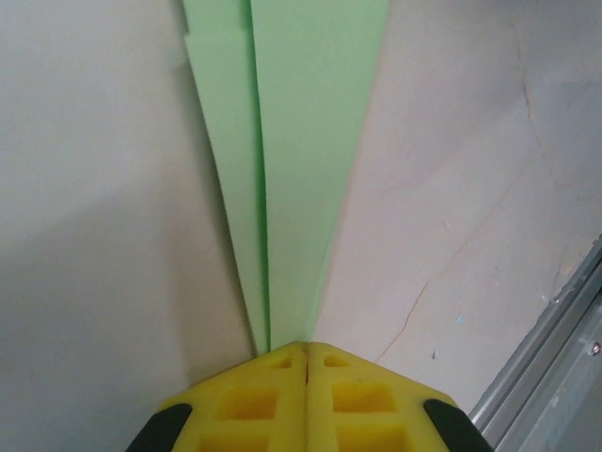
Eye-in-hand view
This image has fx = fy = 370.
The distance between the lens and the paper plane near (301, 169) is 83 millimeters.
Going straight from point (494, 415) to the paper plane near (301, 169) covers 180 millimeters.
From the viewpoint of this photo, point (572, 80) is 153 millimeters away.
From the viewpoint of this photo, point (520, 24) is 121 millimeters away.
